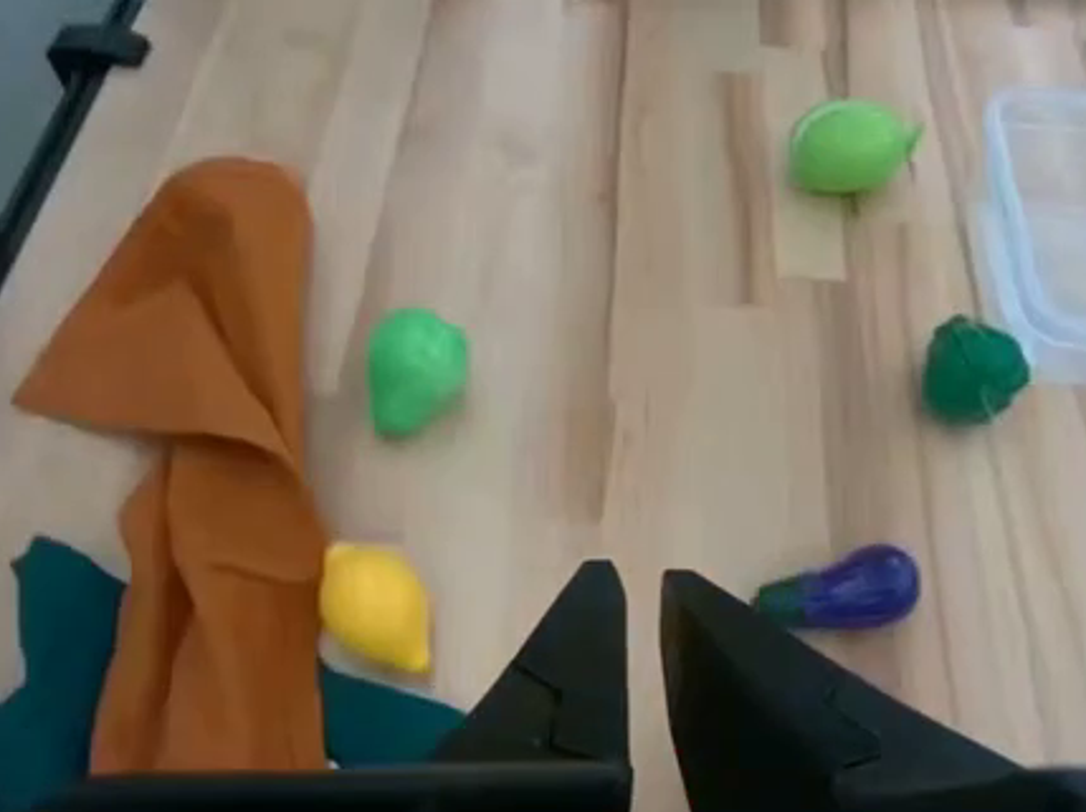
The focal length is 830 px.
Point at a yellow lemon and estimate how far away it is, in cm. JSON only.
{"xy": [373, 595], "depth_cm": 33.5}
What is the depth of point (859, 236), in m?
0.491
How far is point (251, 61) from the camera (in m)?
0.541
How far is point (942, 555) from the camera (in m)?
0.398
